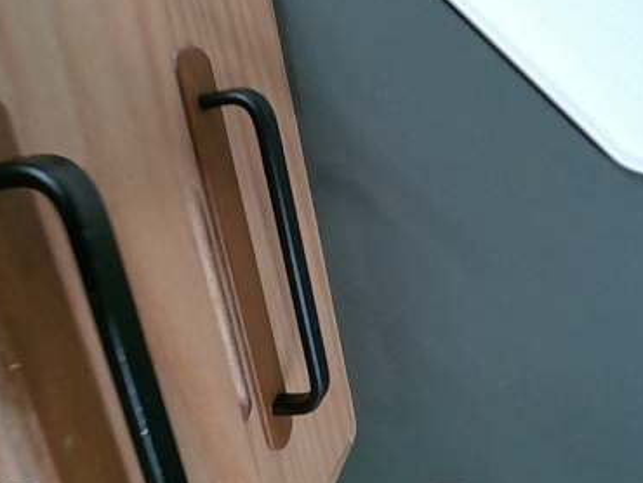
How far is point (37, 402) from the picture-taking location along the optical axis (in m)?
0.186

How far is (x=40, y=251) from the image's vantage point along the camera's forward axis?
7.68 inches

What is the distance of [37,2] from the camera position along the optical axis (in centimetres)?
21.3

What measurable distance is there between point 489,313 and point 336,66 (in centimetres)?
18.5

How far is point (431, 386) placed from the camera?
1.538 ft

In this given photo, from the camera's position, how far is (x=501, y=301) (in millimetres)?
435

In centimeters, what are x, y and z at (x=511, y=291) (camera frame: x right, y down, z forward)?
(11.9, 3.2, 43.1)

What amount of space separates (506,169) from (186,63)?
20.4cm

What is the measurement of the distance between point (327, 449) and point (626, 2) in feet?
0.998

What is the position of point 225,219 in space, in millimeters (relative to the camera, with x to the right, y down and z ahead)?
(-47, -10, 321)

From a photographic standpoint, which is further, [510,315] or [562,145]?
[510,315]

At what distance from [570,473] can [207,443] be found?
0.940 feet

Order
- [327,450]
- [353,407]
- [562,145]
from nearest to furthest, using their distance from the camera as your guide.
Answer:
[562,145], [327,450], [353,407]

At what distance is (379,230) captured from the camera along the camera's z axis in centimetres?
44.5

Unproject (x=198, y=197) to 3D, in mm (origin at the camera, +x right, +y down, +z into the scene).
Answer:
(-56, -20, 302)

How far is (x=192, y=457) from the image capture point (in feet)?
0.887

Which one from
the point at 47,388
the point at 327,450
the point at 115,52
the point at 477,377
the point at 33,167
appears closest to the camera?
the point at 33,167

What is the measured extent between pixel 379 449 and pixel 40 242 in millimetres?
364

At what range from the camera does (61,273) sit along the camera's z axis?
0.203 m

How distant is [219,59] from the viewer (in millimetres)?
337

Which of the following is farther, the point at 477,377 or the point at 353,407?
the point at 353,407

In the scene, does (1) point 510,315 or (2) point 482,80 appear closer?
(2) point 482,80

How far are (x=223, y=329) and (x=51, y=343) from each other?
12.0cm
